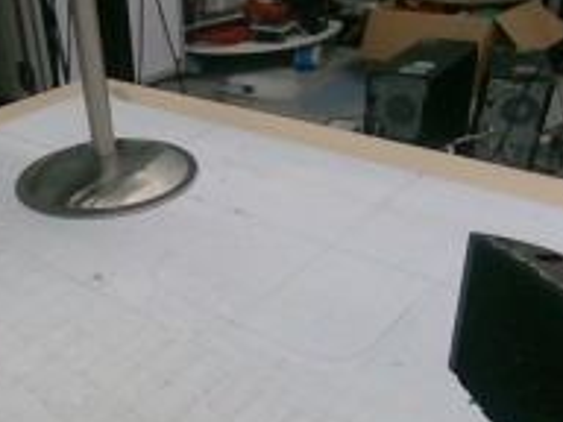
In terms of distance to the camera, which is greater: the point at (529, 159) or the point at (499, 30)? The point at (499, 30).
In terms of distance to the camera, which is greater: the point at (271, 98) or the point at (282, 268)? The point at (271, 98).
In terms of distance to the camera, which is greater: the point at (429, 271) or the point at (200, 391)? The point at (429, 271).
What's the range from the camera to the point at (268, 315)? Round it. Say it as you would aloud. Thirty-five centimetres.
